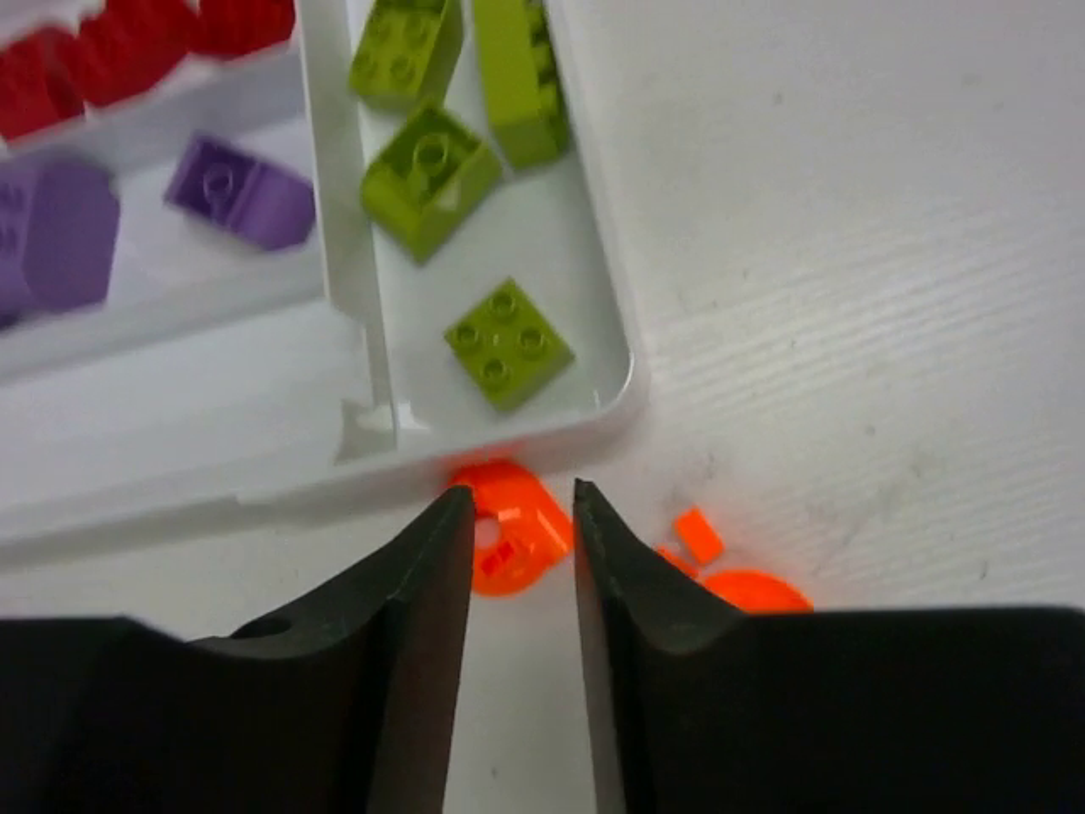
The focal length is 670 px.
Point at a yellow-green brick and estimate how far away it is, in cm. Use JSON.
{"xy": [412, 38], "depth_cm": 24.4}
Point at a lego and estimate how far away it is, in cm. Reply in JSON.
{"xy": [434, 170], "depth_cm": 23.6}
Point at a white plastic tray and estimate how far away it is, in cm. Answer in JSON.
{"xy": [228, 382], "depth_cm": 26.9}
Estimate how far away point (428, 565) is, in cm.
9.7
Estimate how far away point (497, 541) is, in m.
0.225
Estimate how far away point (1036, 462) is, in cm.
20.3
